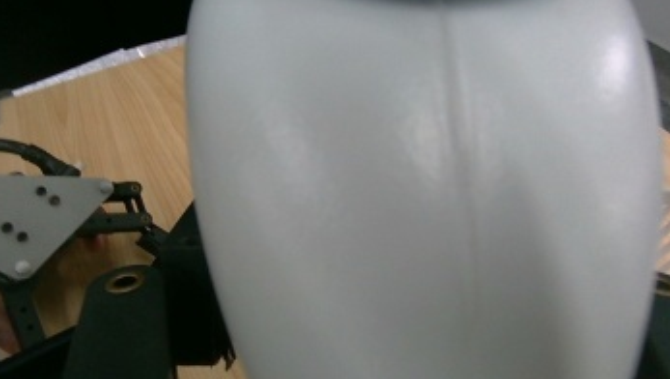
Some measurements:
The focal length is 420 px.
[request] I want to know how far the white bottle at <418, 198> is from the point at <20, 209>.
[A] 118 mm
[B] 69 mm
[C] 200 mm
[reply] C
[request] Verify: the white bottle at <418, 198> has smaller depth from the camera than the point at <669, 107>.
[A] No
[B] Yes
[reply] B
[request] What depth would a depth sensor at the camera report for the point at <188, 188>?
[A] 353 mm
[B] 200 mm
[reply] A
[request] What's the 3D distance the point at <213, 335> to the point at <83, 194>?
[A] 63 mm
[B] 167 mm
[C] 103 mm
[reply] B
